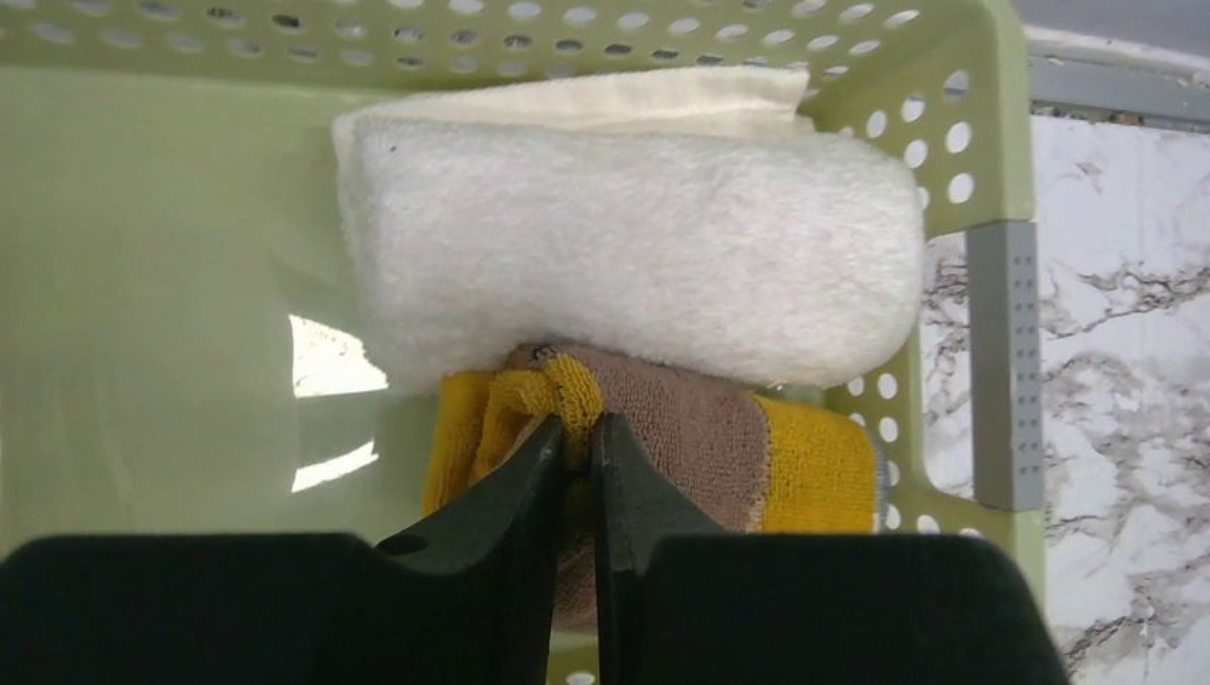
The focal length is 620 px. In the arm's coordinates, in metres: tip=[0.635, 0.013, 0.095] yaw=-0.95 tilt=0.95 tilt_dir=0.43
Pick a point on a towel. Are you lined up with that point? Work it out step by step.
Towel: at (779, 467)
Where the gripper would land, going straight down: (538, 413)
Offset right in the picture ≈ 0.056 m
Offset up in the picture ≈ -0.012 m
Picture right, in the arm's axes = (cos(yaw), sin(yaw)) = (cos(-0.95), sin(-0.95)) = (0.582, -0.813)
Picture up, in the arm's axes = (-sin(yaw), cos(yaw)) = (0.813, 0.582)
Move = offset right × picture right + offset up × picture up = 0.056 × (0.582, -0.813) + (-0.012) × (0.813, 0.582) = (0.023, -0.053) m
Goal = tip + move = (0.635, 0.013) + (0.023, -0.053) = (0.658, -0.040) m
Length of the move = √(0.023² + (-0.053)²) = 0.058 m
Lined up (within 0.02 m)? 0.058 ≥ 0.02, so no
